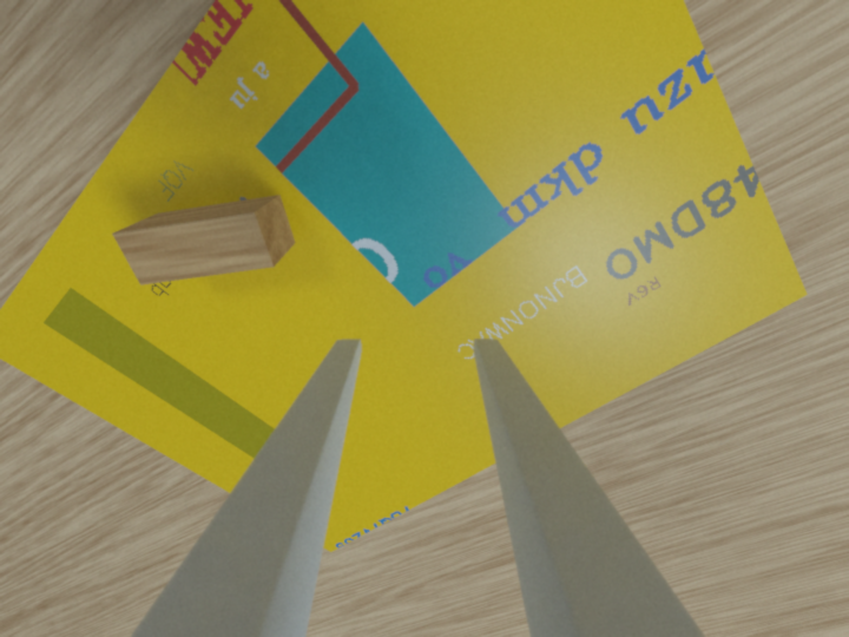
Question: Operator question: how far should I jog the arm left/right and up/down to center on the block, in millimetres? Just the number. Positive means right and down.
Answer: (-81, -19)

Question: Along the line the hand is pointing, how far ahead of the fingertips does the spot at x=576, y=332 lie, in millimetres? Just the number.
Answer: 79

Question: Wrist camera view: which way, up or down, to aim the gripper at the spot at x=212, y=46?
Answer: up

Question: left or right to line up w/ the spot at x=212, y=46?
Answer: left

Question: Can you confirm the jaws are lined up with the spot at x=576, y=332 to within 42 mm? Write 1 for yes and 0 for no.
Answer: 0

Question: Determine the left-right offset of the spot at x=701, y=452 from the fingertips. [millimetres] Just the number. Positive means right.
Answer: +184

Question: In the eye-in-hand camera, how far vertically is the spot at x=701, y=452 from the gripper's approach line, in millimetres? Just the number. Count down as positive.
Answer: +133

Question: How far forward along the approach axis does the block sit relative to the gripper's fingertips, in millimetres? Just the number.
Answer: 49

